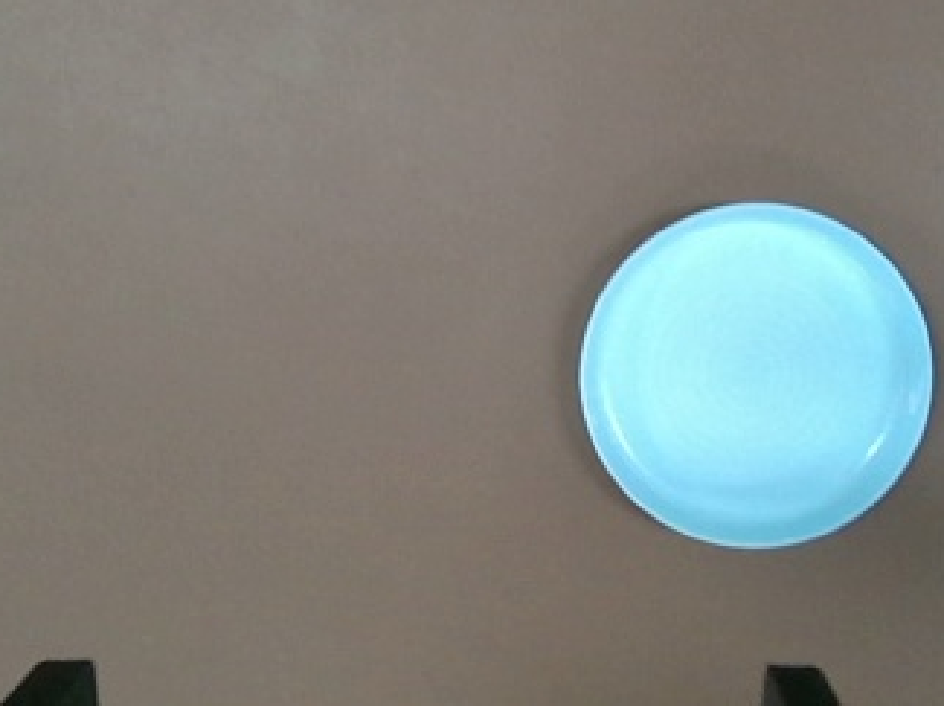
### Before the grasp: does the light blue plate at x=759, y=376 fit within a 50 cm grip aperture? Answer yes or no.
Yes.

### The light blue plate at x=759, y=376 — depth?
614 mm.

